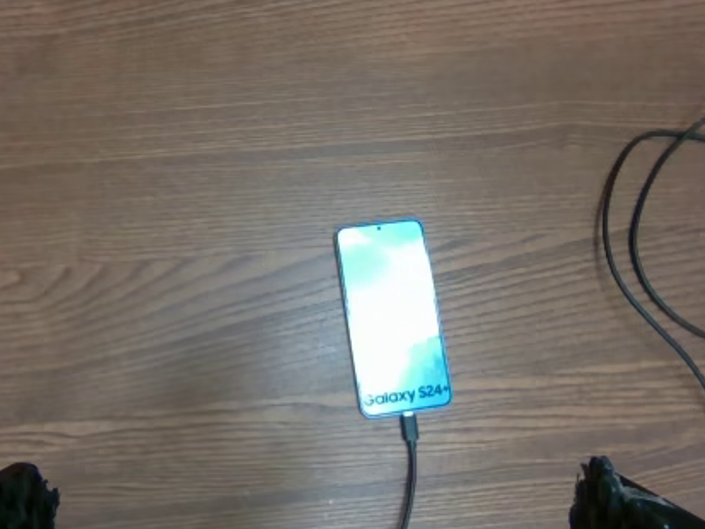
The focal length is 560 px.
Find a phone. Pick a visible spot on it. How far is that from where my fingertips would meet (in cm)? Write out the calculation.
Where the fingertips would meet: at (313, 495), depth ≈ 9.5 cm
Phone: at (391, 304), depth ≈ 45.9 cm
Forward = object depth - fingertip depth = 45.9 - 9.5 = 36.4 cm
Right of the fingertips ≈ 6.1 cm
Down from the fingertips ≈ -3.0 cm
Total distance = √(forward² + right² + down²) = √(36.4² + 6.1² + (-3.0)²) = 37.0 cm
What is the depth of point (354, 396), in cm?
45.2
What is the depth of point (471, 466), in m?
0.451
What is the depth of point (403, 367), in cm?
45.1
